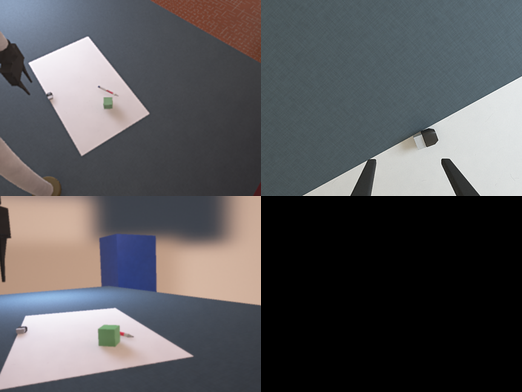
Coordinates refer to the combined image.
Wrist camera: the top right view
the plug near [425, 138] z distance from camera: 9.9 inches.
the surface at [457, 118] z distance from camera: 10.3 inches.
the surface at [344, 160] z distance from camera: 10.6 inches.
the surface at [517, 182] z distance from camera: 11.0 inches.
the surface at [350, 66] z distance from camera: 9.8 inches.
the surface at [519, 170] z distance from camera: 10.9 inches.
